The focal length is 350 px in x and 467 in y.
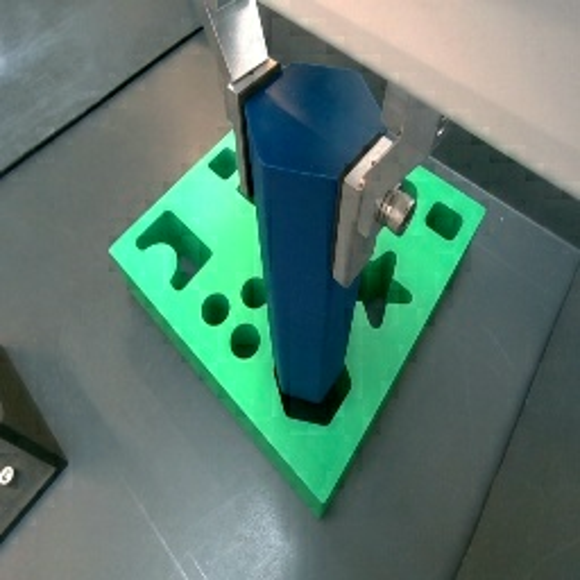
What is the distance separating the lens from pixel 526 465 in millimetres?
243

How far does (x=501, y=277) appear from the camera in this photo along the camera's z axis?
0.332 meters

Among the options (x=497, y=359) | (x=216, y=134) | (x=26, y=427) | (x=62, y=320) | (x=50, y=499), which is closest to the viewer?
(x=26, y=427)

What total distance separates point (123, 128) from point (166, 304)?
0.862ft

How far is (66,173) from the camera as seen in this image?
1.362 feet

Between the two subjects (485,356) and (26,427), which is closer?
(26,427)

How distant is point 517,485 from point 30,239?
1.550ft

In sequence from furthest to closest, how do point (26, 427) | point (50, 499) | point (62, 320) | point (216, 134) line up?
point (216, 134) > point (62, 320) > point (50, 499) > point (26, 427)

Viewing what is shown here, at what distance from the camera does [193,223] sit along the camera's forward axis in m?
0.309

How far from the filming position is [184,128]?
0.441 metres

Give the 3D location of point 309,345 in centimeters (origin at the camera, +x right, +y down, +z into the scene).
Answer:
(1.3, 2.1, 17.5)

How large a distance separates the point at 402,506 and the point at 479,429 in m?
0.079

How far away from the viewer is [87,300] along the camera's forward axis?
33.9 centimetres

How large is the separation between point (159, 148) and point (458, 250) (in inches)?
13.45

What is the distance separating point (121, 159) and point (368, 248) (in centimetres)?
38.1

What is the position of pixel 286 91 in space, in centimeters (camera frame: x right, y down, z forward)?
(0.1, -5.8, 13.8)

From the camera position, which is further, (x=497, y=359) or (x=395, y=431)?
(x=497, y=359)

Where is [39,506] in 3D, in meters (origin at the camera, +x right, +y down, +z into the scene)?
(-0.183, 0.122, 0.263)

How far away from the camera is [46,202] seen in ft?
1.298

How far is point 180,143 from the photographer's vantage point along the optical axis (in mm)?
429

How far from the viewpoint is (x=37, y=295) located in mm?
343

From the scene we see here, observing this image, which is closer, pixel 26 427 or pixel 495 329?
pixel 26 427

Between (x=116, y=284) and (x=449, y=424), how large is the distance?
12.35 inches
